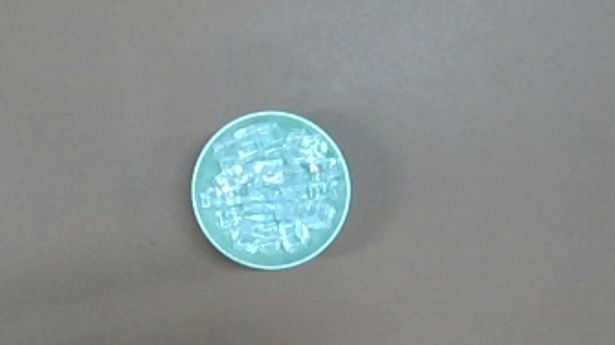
lens-to-ice distance (inches): 24
breadth of the ice (inches): 4
